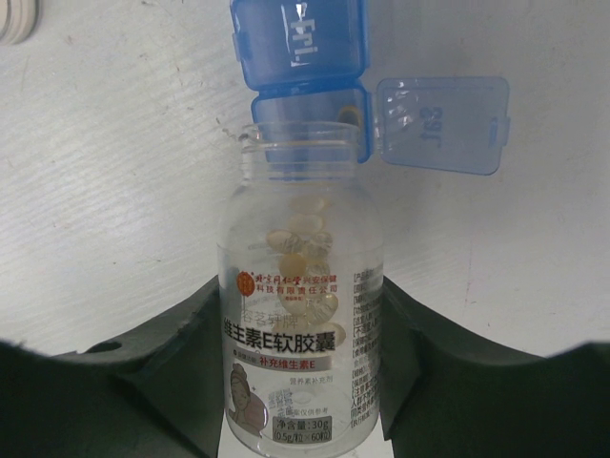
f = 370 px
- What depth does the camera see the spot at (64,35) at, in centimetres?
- 13.5 cm.
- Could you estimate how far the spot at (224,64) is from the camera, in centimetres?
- 13.6 cm.
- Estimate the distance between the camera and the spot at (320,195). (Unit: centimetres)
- 9.6 cm.
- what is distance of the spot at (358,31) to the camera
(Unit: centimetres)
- 10.8 cm.
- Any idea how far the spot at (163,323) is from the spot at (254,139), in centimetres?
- 5.2 cm.
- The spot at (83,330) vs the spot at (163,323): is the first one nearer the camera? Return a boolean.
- False
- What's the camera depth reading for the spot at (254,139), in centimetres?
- 9.9 cm.
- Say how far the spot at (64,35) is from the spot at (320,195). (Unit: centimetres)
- 11.8 cm.
